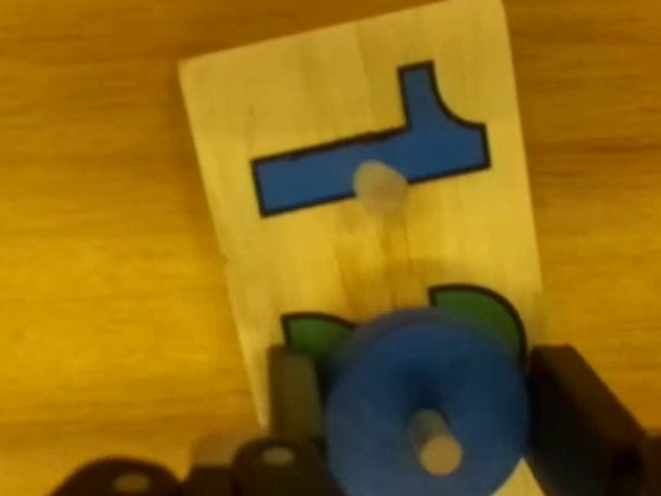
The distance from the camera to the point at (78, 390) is 0.176 m.
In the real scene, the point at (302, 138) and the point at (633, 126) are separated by 0.060 m, point to point.
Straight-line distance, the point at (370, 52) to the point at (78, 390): 0.080 m.
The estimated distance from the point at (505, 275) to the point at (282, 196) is 0.042 m.
